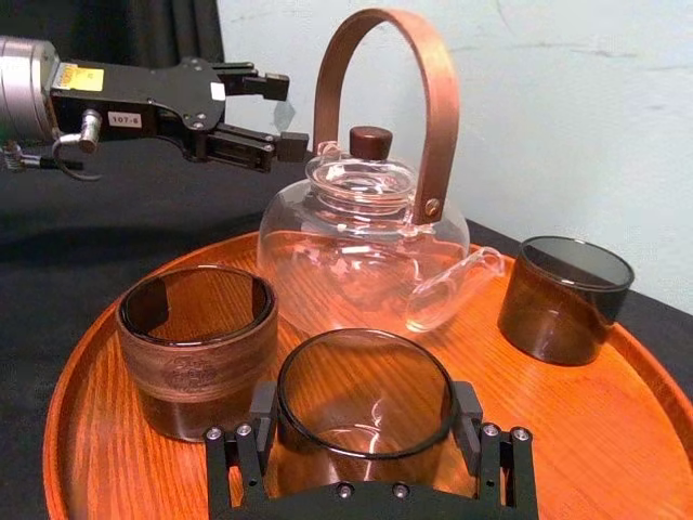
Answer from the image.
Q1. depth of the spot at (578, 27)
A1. 35.9 cm

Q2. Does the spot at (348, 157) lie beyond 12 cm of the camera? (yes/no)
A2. Yes

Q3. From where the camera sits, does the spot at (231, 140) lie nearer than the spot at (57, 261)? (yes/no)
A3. Yes

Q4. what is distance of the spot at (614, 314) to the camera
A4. 25.0 cm

